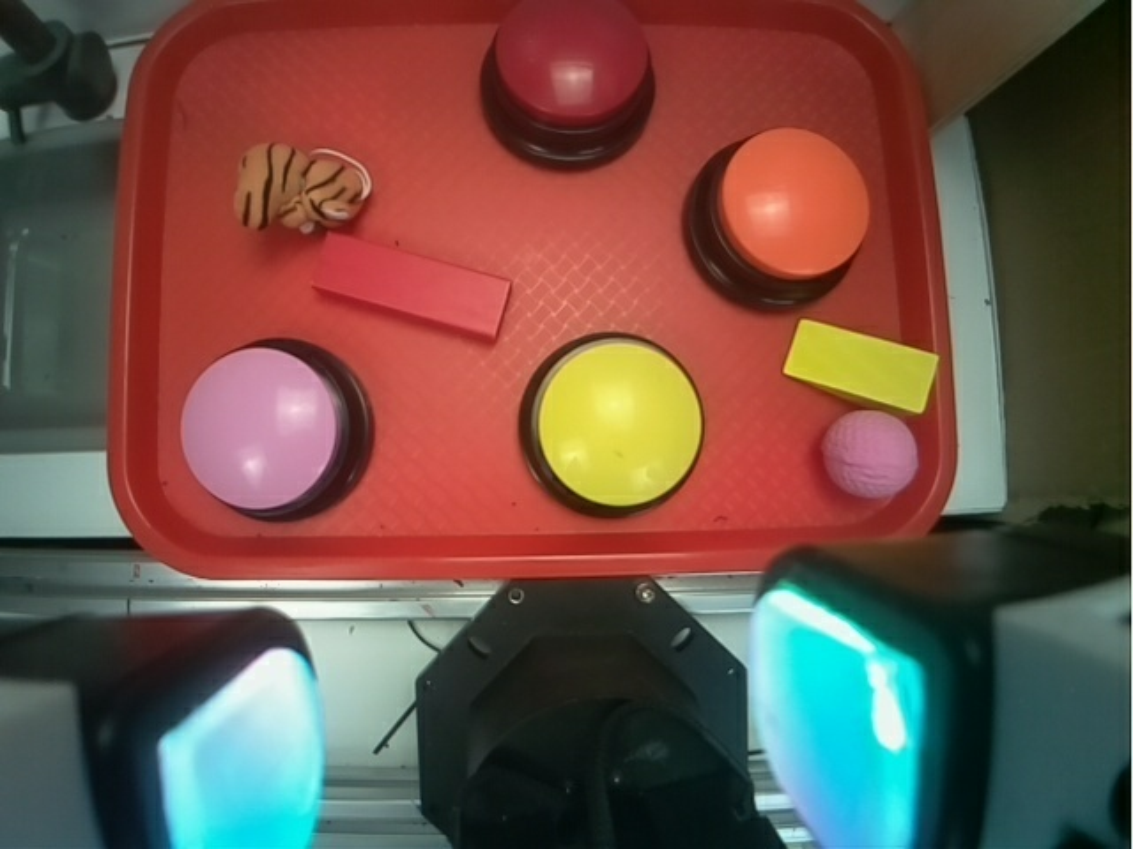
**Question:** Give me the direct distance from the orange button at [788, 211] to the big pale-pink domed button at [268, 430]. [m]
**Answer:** 0.242 m.

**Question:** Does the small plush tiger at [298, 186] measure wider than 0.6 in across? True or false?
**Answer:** True.

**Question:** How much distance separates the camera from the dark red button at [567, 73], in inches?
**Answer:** 9.7 in.

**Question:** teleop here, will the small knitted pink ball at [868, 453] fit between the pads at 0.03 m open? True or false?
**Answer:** False.

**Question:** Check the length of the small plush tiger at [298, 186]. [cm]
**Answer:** 5.5 cm.

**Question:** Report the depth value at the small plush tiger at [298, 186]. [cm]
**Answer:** 24.0 cm.

